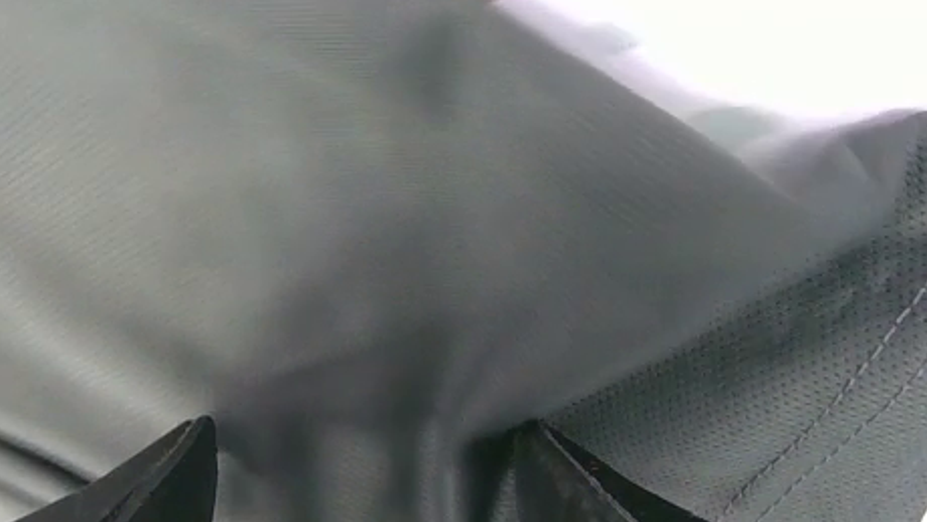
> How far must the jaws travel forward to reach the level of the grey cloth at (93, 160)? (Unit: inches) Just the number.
1.3
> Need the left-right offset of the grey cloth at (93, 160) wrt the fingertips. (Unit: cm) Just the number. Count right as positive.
-4.8
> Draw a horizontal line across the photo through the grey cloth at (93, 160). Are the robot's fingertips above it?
no
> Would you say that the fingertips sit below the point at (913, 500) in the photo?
no
